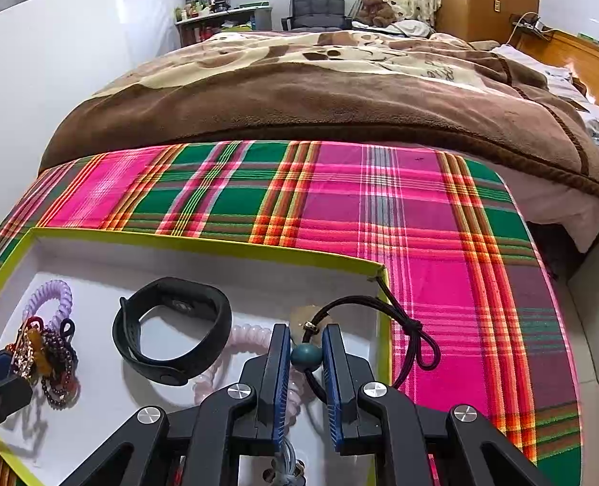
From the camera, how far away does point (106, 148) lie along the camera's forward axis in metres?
0.572

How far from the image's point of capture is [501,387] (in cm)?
11.0

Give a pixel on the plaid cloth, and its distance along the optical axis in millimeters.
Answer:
(449,250), 174 millimeters

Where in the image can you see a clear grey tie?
(277, 484)

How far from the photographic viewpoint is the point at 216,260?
0.149 metres

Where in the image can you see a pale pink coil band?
[238,336]

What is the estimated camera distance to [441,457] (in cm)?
5.8

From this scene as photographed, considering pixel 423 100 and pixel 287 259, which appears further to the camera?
pixel 423 100

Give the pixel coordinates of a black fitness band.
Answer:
(171, 331)

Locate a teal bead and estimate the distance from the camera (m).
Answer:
(304, 356), 0.108 m

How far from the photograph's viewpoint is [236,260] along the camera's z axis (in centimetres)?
14.7

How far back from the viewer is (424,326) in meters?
0.140

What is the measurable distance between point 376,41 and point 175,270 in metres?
1.248

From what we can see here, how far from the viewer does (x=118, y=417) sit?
0.108 m

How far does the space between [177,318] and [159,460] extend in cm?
10.3

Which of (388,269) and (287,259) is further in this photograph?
(388,269)

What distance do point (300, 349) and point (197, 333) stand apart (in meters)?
0.063

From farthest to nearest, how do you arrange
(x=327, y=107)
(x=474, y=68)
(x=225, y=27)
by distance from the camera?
1. (x=225, y=27)
2. (x=474, y=68)
3. (x=327, y=107)

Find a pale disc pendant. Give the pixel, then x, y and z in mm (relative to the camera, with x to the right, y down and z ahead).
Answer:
[303,317], at (2, 35, 134)

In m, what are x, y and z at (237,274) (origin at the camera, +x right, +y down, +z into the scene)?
(-0.032, 0.016, 0.150)

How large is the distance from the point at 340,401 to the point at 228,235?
0.143 meters

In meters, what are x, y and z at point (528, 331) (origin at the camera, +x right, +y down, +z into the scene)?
(0.135, 0.050, 0.128)

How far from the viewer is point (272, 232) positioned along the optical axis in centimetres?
19.3
